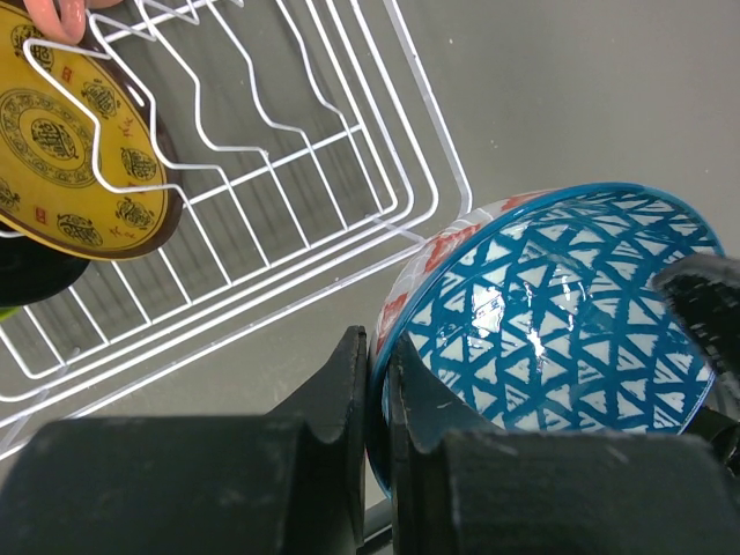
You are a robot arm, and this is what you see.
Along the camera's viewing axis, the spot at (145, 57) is 300 mm out.
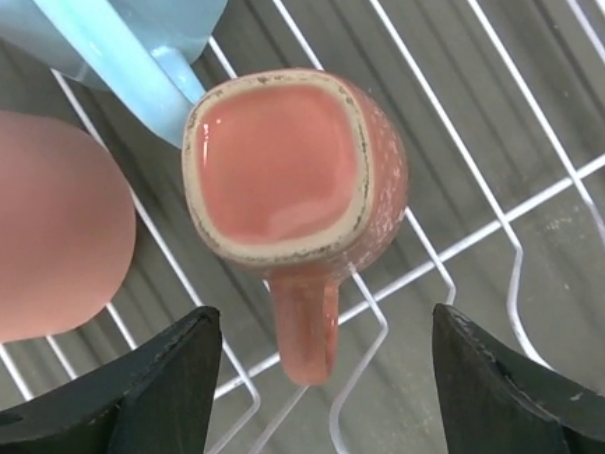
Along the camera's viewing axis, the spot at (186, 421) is 116 mm out.
